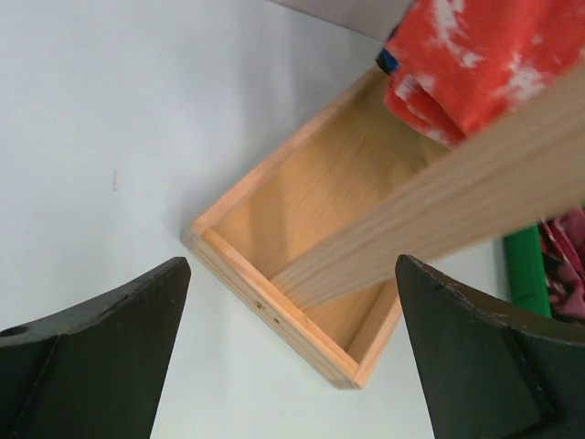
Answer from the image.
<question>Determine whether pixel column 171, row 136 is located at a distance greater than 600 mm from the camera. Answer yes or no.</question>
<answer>No.</answer>
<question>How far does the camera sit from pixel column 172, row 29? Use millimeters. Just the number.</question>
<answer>500</answer>
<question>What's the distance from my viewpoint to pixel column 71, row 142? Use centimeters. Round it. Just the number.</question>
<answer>38</answer>
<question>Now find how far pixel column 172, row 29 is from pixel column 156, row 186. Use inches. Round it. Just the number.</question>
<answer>10</answer>
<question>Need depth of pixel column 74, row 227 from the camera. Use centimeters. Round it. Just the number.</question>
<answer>35</answer>
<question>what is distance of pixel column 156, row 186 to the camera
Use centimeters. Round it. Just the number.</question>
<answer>40</answer>
